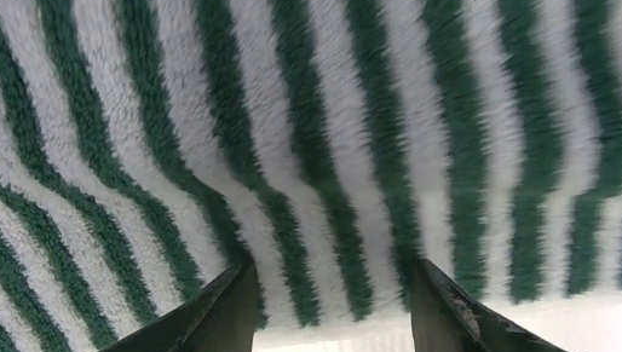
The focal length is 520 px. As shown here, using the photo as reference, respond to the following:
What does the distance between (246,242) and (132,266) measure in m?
0.034

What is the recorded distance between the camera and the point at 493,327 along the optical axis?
91 millimetres

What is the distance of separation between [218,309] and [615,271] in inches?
4.57

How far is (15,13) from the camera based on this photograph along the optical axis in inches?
4.77

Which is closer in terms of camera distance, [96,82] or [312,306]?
[96,82]

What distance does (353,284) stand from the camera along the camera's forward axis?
0.505 feet

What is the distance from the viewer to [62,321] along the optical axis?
0.158m

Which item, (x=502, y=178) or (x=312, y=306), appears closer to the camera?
(x=502, y=178)

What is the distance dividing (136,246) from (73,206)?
0.064 ft

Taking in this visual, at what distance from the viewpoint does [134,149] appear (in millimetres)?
133

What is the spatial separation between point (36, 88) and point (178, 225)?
0.157ft

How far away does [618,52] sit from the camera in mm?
120

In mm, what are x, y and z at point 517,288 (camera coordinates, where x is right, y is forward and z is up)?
(61, 150, -33)

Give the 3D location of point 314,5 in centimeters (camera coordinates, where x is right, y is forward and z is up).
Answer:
(0.1, 11.8, 3.8)

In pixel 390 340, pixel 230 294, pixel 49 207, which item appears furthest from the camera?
pixel 390 340

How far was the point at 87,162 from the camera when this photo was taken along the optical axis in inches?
5.35

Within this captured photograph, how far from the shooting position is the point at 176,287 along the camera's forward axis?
0.503 ft

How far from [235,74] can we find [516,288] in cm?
10.0

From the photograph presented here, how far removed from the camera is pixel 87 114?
131 mm

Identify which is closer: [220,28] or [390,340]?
[220,28]

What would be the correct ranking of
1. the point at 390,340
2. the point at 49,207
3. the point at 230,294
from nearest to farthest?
the point at 230,294, the point at 49,207, the point at 390,340

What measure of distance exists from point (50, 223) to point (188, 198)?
0.038 meters

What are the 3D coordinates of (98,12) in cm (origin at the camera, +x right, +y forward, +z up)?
(-4.7, 12.0, 3.6)
